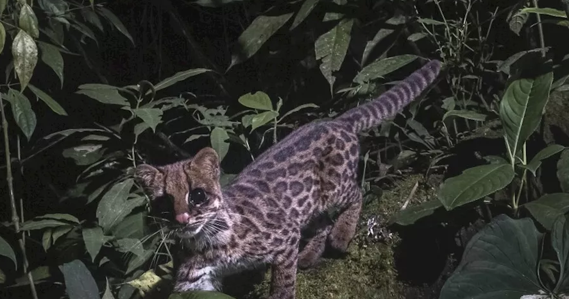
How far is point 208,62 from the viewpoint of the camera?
405cm

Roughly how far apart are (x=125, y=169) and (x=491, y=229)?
2.08m

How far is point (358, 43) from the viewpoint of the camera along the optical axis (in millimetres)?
3997

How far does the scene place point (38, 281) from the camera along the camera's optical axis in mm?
3338

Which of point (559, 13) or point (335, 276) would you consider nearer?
point (559, 13)

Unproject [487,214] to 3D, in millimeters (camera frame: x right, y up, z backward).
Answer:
(848, -272, -2733)

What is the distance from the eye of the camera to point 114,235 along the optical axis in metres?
3.12

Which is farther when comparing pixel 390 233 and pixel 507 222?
pixel 390 233

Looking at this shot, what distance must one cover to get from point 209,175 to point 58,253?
0.82m

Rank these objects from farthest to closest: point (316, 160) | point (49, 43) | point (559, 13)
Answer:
point (316, 160)
point (49, 43)
point (559, 13)

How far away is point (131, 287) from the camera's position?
3010mm

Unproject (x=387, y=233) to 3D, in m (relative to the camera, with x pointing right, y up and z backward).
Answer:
(0.51, -0.42, -3.25)

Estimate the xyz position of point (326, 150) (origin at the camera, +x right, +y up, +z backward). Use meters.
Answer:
(0.24, -0.01, -3.68)

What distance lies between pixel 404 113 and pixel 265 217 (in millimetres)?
1152

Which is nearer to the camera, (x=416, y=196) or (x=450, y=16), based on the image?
(x=416, y=196)

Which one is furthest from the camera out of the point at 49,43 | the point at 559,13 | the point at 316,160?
the point at 316,160

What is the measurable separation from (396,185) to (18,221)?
1952mm

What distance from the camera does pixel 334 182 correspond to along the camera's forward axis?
3.67 metres

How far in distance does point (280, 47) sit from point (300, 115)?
0.44 meters

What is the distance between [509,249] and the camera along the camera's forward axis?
198cm

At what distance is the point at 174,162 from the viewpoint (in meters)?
3.66

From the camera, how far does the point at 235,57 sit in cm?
333

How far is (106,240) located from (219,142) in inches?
29.9
